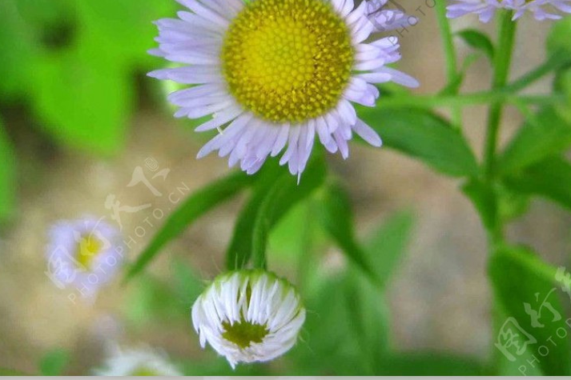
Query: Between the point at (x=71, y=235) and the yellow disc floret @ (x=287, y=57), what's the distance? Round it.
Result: 4 cm
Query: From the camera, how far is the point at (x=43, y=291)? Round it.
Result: 15 cm
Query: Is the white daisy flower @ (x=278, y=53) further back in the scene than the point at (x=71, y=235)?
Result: no
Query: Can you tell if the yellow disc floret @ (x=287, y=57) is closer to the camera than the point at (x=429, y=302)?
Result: yes
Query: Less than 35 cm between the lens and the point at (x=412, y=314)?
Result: yes
